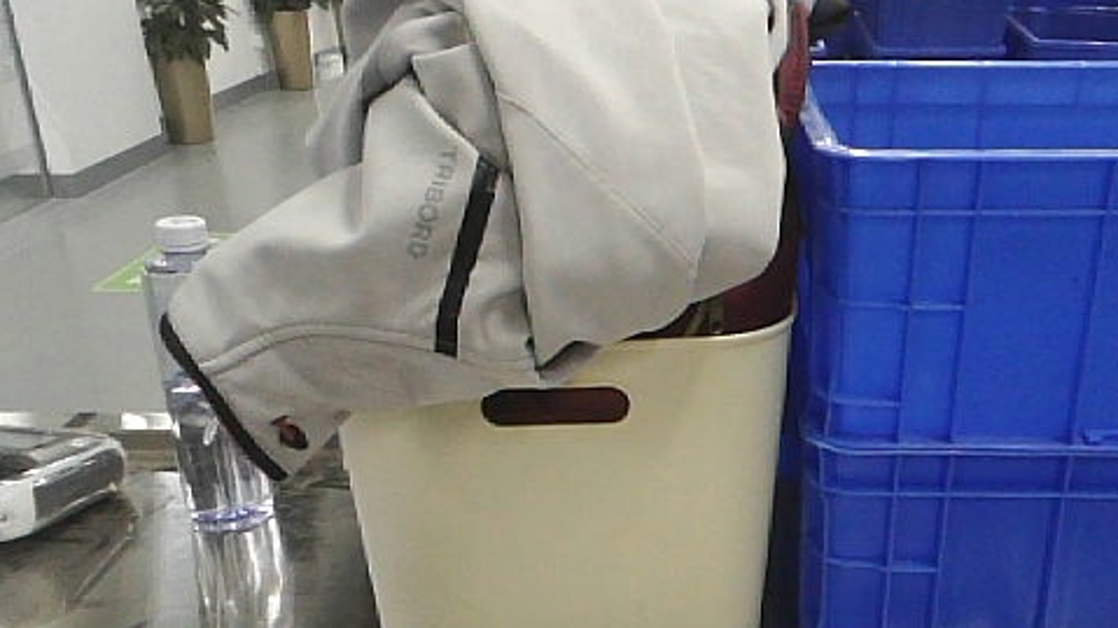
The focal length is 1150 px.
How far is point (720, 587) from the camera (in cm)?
65.5
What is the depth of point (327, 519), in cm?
89.2
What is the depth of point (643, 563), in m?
0.643
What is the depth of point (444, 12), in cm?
49.6
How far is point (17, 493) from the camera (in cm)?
81.5
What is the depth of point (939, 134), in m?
0.851
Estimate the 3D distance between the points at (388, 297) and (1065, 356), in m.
0.347
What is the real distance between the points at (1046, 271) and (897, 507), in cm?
15.0
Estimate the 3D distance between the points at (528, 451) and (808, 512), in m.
0.176
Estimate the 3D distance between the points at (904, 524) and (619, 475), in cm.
16.4
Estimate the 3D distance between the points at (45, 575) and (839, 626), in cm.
57.1
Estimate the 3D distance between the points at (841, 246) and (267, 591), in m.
0.481
